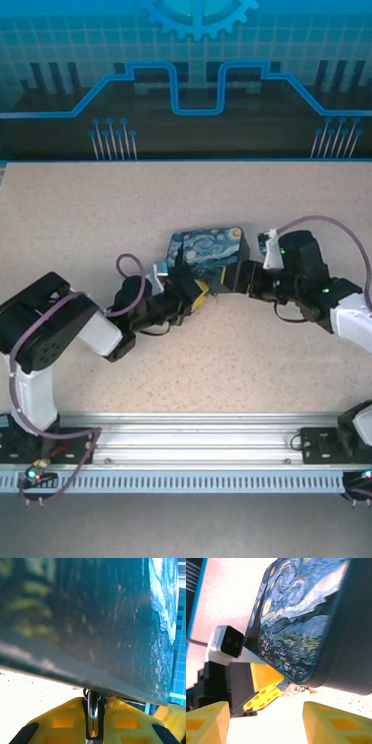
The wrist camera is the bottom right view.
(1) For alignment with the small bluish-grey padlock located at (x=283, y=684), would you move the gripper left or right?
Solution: Right
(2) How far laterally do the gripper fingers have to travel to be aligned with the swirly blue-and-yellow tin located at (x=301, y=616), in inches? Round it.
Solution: Right: 1 in
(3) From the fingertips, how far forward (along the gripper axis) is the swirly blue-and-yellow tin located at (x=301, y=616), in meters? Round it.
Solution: 0.05 m
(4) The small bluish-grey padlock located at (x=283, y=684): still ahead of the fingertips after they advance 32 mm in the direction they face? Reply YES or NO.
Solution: YES
